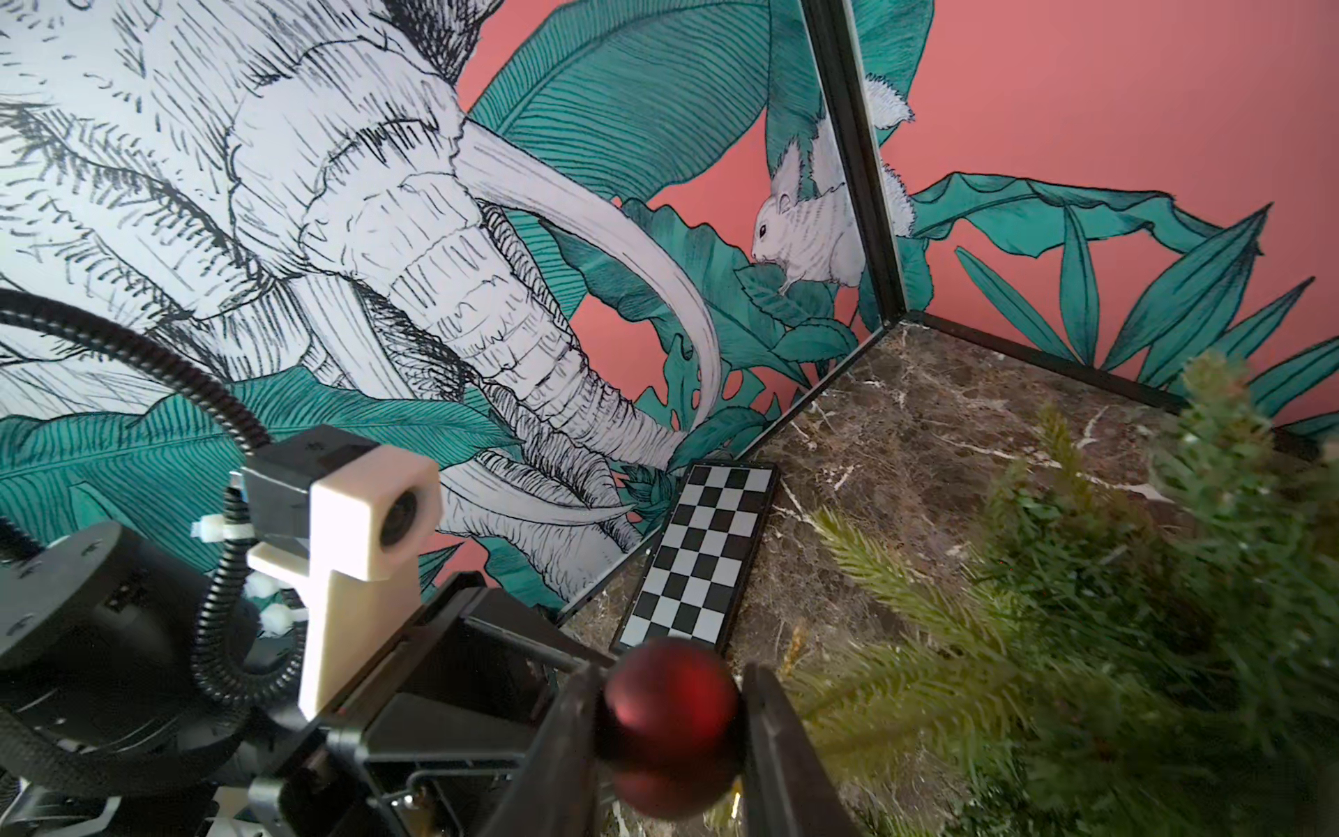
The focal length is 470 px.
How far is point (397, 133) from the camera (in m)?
0.42
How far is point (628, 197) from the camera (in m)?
0.53
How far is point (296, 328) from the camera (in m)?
0.45
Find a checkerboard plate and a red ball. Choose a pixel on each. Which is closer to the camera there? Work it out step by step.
Checkerboard plate: at (685, 602), depth ≈ 57.3 cm
Red ball: at (671, 695), depth ≈ 8.3 cm
Depths: 8.3 < 57.3
Closer to the camera: red ball
